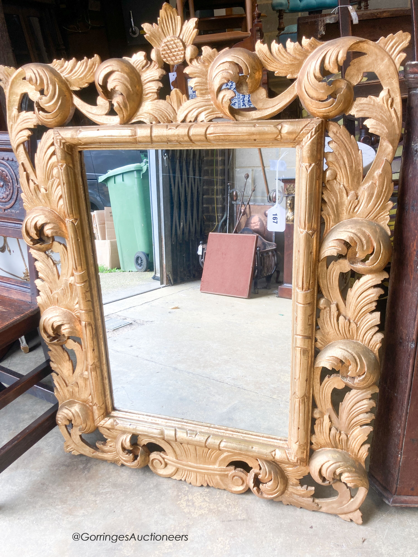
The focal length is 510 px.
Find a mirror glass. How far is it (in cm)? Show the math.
Location: (197, 282)
Endpoints: (177, 150), (219, 424)
Span in pixels = sqrt((219 - 177)**2 + (424 - 150)**2) = 277 px
Actual span ~ 73.0 cm
Distance from the camera = focal length * actual span / span in pixels = 510 * 73.0 / 277 = 134.4 cm
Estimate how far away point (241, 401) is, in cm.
130.5
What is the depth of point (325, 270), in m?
1.13
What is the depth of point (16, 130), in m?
1.25
